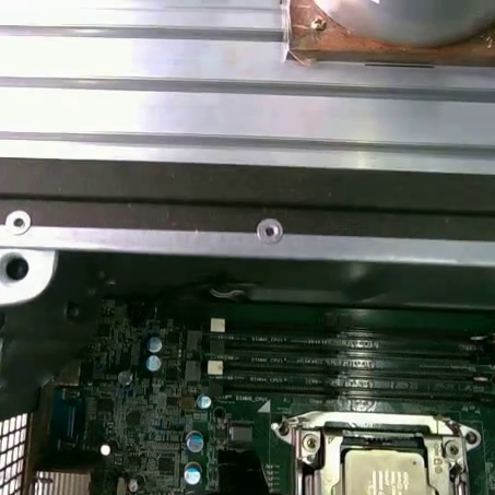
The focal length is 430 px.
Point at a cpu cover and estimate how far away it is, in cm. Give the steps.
Location: (379, 434)
Edge pixels: (293, 464), (467, 471)
Size in pixels = sqrt((467 - 293)^2 + (471 - 464)^2) = 174 px
Real size ≈ 8.4 cm
Distance = focal length * real size / size in pixels = 430 * 8.4 / 174 = 20.8 cm
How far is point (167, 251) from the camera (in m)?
0.084
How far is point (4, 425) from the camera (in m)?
0.164
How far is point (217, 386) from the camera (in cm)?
21.7
